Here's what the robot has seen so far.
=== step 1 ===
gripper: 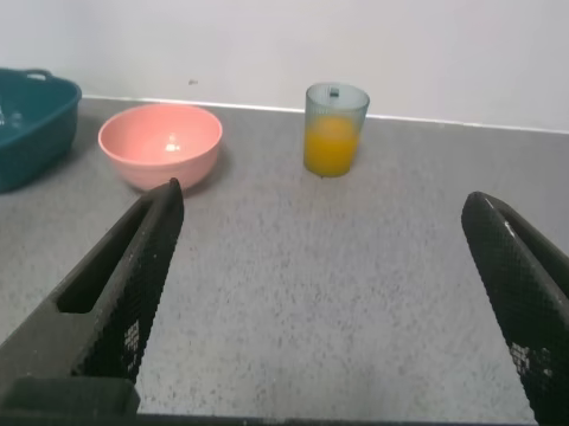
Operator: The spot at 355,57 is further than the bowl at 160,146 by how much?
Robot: Approximately 100 mm.
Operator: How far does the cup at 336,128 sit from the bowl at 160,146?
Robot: Approximately 244 mm.
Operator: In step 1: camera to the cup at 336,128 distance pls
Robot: Approximately 495 mm.
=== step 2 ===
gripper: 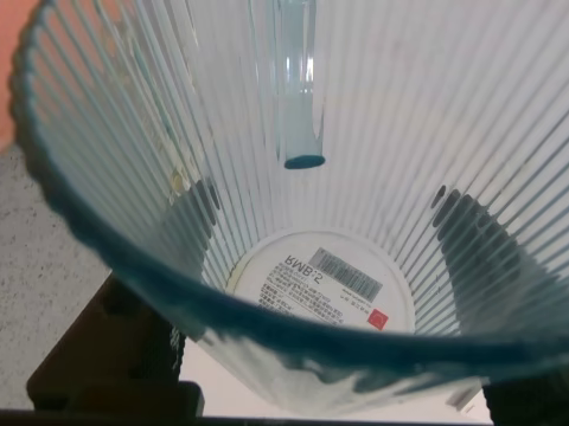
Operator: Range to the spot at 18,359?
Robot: Approximately 282 mm.
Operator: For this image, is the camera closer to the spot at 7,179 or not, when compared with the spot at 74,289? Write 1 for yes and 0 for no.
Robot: 1
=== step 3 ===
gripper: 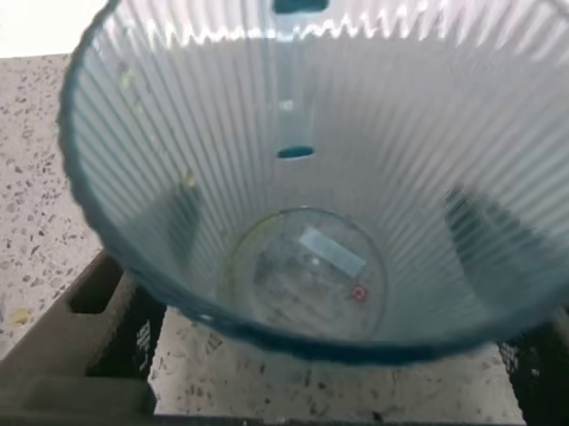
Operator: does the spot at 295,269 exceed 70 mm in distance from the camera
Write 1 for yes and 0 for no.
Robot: 1
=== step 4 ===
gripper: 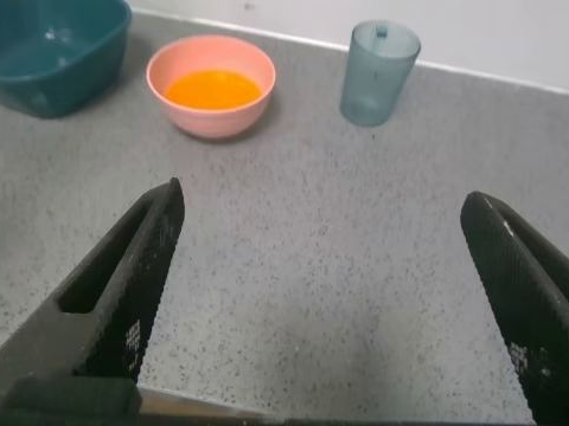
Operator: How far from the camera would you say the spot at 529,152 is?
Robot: Approximately 522 mm.
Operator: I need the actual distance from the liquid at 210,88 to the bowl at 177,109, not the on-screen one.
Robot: Approximately 107 mm.
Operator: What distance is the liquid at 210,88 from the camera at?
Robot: Approximately 509 mm.
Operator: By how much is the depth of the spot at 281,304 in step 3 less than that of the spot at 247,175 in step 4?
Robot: 309 mm.
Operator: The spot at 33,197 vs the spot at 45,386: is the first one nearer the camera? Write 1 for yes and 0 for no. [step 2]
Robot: 0
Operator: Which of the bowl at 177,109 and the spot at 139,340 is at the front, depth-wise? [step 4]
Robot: The spot at 139,340.
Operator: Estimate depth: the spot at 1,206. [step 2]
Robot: Approximately 213 mm.
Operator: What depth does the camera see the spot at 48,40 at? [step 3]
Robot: Approximately 212 mm.
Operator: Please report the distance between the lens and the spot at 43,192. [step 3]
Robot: Approximately 171 mm.
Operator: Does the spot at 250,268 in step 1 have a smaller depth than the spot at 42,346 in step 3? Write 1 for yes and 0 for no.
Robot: 0
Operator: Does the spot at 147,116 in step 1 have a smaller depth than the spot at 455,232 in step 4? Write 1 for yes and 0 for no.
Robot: 0
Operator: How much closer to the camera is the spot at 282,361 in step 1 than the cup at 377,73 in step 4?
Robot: 118 mm.
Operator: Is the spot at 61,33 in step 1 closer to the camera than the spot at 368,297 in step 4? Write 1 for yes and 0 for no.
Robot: 0
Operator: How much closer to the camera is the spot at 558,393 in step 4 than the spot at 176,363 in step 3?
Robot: 62 mm.
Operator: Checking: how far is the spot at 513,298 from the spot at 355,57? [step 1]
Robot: Approximately 617 mm.
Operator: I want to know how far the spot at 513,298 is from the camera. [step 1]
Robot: Approximately 94 mm.
